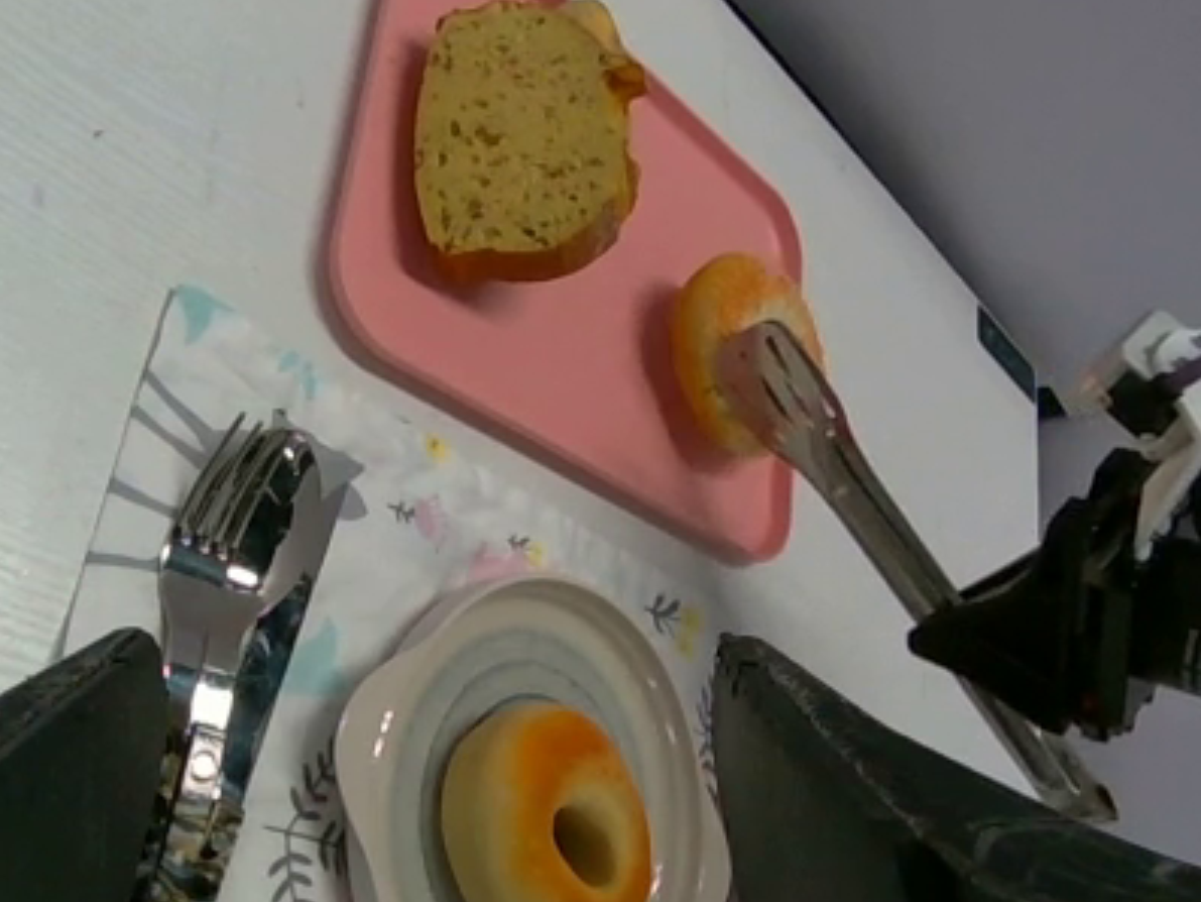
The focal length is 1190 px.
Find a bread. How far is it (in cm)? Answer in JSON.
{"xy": [521, 167], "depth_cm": 45.4}
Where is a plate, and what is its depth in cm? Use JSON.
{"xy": [509, 640], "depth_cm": 46.2}
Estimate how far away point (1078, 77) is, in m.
0.720
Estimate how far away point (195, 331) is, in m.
0.393
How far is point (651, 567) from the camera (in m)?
0.550
